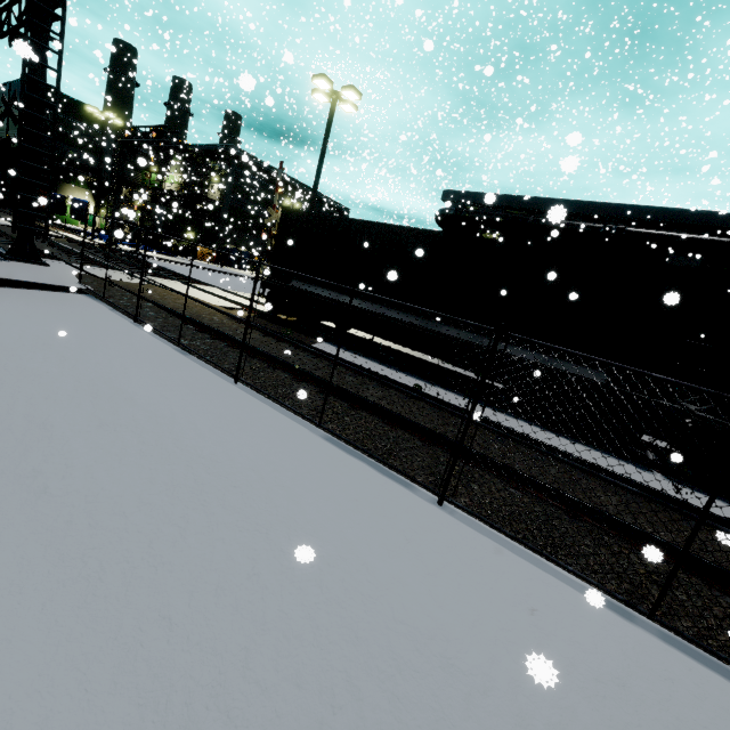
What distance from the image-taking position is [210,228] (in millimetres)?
47812

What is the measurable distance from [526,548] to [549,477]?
2.21m

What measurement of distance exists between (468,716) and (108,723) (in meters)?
1.99

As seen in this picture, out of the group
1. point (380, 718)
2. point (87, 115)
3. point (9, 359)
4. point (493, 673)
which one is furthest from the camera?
point (87, 115)

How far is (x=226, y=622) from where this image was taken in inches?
98.7

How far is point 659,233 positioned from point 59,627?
26859 mm

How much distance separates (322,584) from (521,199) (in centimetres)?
2745

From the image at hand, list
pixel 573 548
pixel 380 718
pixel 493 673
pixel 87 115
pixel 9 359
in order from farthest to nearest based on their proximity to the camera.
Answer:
pixel 87 115 > pixel 9 359 > pixel 573 548 > pixel 493 673 > pixel 380 718

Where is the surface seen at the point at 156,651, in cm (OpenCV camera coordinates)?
(-132, 182, 232)

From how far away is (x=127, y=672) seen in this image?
2.20 m

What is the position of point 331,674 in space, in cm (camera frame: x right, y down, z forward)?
(-21, 192, 227)

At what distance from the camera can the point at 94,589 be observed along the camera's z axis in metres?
2.62

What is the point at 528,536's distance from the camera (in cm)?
411

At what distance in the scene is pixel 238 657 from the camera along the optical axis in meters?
2.34

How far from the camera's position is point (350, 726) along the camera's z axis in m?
2.06

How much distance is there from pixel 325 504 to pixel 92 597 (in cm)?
193

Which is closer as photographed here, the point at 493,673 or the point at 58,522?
the point at 493,673

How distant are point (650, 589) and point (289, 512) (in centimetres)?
372

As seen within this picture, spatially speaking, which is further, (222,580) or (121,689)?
(222,580)

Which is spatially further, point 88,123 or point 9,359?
point 88,123

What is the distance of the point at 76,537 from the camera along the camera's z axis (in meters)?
2.99

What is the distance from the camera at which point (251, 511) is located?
132 inches

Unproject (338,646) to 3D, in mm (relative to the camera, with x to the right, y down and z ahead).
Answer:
(-177, 1854, 2406)
